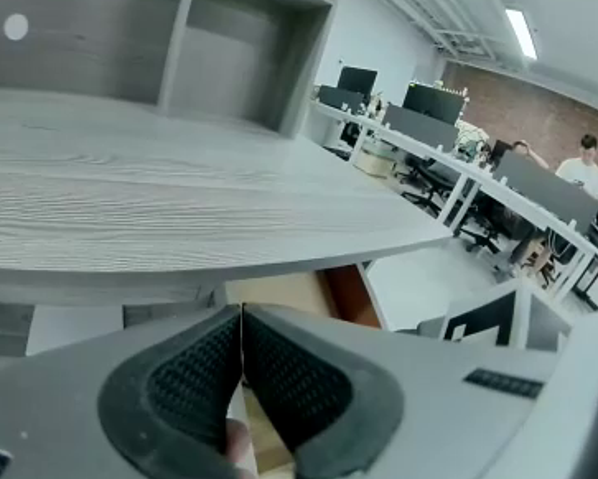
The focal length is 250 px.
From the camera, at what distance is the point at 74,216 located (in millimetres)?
100

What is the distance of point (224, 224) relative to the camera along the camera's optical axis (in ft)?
0.502

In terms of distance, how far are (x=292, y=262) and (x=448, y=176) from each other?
3.291 meters

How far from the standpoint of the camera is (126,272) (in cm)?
9.4

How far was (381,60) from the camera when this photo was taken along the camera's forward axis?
341.5 centimetres

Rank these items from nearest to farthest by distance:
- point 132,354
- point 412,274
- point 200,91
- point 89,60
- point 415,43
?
point 132,354 < point 89,60 < point 200,91 < point 412,274 < point 415,43

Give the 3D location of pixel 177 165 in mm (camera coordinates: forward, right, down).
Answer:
(196, -107, -64)

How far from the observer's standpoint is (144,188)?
148 mm

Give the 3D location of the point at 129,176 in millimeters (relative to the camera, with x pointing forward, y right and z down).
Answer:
(151, -124, -43)

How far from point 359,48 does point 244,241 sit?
421.3 centimetres

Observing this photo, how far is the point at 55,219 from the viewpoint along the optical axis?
9.1 centimetres

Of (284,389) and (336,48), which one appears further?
(336,48)

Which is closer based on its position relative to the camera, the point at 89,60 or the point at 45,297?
the point at 45,297

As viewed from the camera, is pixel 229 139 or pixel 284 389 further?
pixel 229 139

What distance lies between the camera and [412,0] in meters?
2.681

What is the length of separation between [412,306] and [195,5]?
1727 mm

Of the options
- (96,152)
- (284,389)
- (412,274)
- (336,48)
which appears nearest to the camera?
(284,389)

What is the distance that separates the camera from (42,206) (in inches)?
3.58

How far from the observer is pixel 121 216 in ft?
0.386

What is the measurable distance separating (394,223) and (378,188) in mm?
123

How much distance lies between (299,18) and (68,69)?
485mm

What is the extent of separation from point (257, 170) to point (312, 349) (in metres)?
0.213

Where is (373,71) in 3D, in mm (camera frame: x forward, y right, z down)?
(2525, 963, -1885)
